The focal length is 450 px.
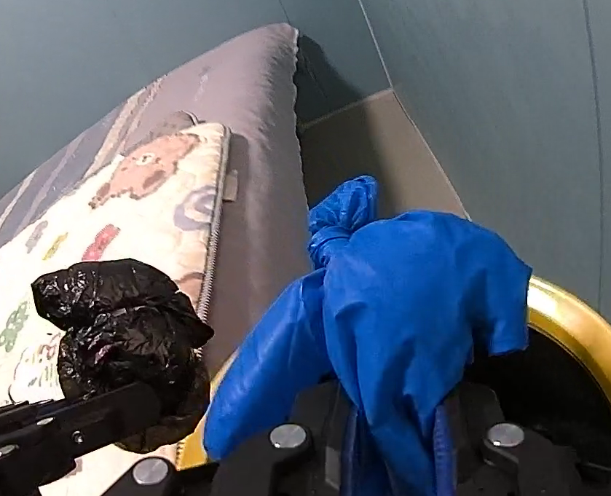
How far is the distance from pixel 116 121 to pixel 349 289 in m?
1.620

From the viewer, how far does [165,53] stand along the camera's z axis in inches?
63.38

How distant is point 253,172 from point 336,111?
4.005 feet

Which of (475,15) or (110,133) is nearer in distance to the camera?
(475,15)

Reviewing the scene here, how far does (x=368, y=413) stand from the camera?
0.091m

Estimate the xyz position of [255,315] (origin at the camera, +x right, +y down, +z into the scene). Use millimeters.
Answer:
(-55, 72, 479)

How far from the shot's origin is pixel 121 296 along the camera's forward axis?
18.0 centimetres

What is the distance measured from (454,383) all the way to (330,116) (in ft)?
5.928

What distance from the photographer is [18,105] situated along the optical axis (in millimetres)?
1663

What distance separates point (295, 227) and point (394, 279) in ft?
1.986

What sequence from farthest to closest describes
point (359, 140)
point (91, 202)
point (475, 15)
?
point (359, 140) > point (91, 202) > point (475, 15)

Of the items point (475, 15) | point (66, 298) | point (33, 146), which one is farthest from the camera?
point (33, 146)

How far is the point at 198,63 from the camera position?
57.49 inches

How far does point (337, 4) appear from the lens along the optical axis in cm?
152.2

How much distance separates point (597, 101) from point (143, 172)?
65.6 cm

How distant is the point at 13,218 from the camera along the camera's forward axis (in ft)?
4.582

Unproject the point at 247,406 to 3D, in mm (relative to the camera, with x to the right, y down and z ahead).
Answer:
(-17, 43, 119)

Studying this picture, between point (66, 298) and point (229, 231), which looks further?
point (229, 231)

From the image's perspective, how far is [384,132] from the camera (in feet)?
5.039

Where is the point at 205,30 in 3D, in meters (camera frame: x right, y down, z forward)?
(-0.421, -0.826, 1.564)

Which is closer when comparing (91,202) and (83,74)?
(91,202)

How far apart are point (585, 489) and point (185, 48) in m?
1.831

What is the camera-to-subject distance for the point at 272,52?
1.267 meters
